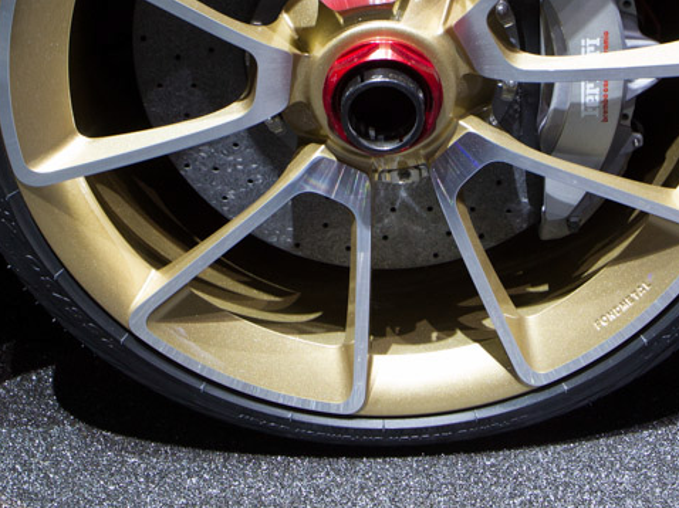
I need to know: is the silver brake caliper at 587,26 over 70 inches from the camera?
No

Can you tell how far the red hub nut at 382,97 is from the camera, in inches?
39.5

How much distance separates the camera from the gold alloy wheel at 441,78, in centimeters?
100.9

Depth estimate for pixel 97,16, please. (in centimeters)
112.3

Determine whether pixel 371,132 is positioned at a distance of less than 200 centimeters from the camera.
Yes

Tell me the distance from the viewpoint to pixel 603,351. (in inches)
41.4

